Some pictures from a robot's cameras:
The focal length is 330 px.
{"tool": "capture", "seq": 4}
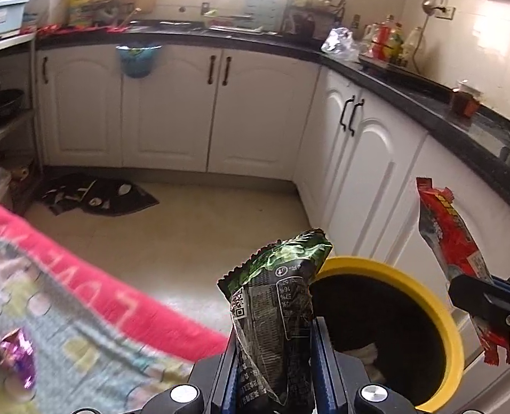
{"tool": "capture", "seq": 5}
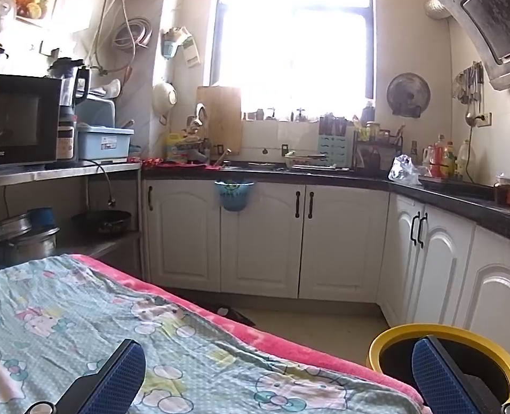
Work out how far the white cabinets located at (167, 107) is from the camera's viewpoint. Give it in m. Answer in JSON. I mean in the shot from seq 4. {"estimate_m": 1.35}
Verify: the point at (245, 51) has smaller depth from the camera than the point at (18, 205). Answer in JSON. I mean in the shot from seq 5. {"estimate": false}
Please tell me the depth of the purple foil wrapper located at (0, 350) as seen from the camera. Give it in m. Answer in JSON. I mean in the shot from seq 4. {"estimate_m": 0.20}
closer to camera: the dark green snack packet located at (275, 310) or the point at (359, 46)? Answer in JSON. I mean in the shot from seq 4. {"estimate": "dark green snack packet located at (275, 310)"}
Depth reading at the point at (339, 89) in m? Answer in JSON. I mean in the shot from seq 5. {"estimate_m": 2.09}
